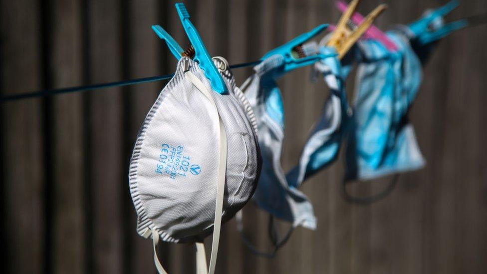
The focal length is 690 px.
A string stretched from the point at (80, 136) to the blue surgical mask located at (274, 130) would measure 22.0 cm.
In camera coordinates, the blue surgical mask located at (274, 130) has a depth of 60.5 cm.
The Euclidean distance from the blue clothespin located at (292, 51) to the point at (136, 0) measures 22.8 cm.
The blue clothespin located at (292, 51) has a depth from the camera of 59.1 cm.
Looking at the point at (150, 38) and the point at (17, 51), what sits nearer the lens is the point at (17, 51).
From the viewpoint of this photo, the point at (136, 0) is 73.9 cm away.
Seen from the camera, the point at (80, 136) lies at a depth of 70.6 cm.
